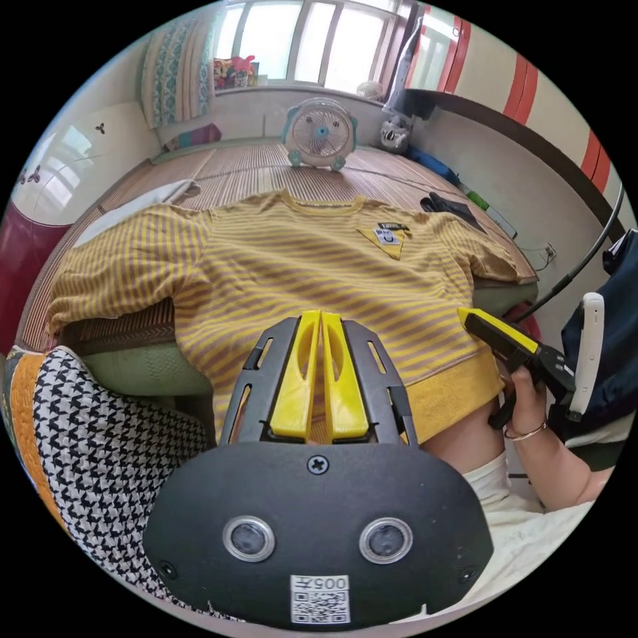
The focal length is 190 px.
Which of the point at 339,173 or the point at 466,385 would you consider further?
the point at 339,173

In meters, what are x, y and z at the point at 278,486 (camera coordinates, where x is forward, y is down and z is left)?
(0.041, 0.047, 0.012)

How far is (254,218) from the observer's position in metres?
0.39

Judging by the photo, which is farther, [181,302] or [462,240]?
[462,240]

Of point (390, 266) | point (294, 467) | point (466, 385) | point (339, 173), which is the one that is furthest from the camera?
point (339, 173)

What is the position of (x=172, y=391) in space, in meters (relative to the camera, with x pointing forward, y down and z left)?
(0.268, 0.125, 0.276)

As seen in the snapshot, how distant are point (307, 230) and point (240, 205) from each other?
0.20 meters

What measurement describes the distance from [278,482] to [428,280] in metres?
0.44

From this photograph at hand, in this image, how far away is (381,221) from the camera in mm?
478

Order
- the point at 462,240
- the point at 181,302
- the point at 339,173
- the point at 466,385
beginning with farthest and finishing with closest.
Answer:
1. the point at 339,173
2. the point at 462,240
3. the point at 181,302
4. the point at 466,385

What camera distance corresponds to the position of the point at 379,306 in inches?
11.25

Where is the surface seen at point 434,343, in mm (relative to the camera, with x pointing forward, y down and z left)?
(253, 30, -171)

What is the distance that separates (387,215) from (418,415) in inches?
21.16

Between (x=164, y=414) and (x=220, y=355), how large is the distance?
14.16 inches

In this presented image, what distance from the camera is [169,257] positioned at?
0.826 feet

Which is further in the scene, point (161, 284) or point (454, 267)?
point (454, 267)

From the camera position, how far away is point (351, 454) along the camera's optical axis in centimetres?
4.9

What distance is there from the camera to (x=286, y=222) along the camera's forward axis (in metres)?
0.40

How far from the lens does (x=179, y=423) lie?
0.41m

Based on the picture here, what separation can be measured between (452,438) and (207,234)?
55.9cm

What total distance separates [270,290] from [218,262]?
0.11 metres

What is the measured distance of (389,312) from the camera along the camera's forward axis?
280 mm

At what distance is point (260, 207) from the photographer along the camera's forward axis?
41.2cm
